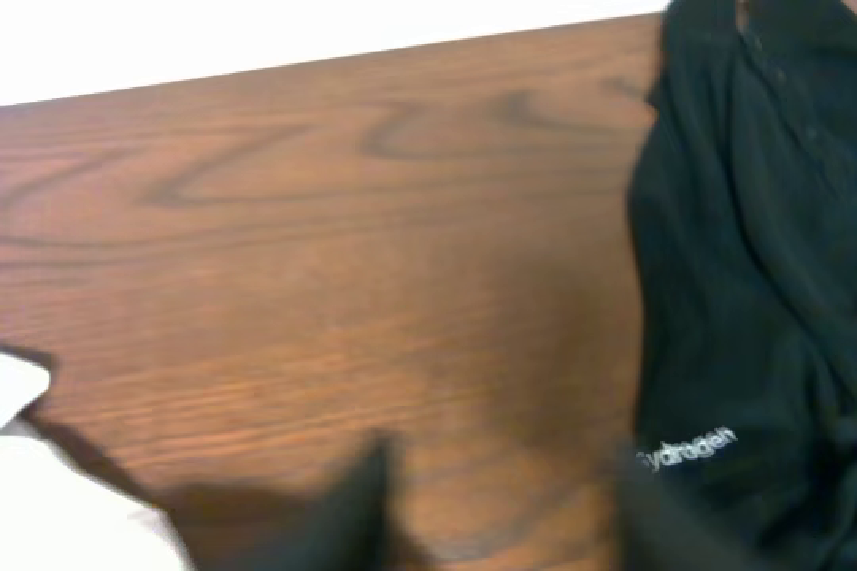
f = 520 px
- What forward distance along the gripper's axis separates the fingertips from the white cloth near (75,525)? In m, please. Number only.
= 0.092
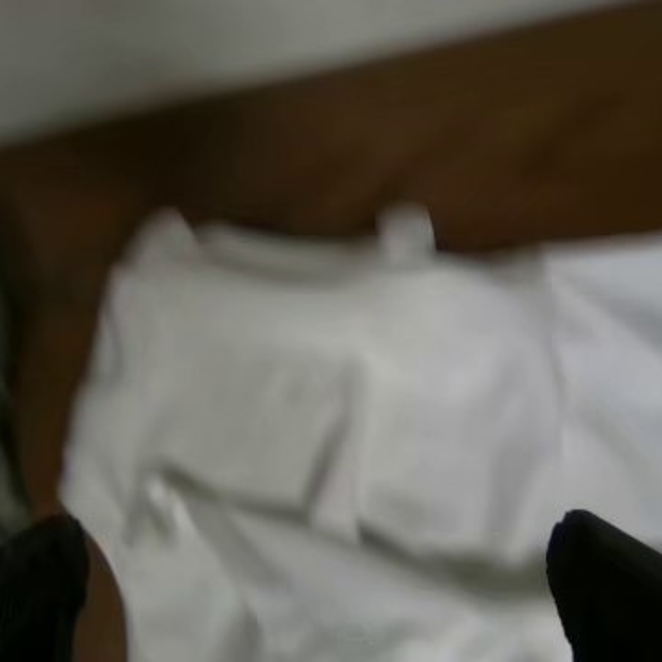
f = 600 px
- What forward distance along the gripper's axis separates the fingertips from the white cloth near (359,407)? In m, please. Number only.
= 0.221
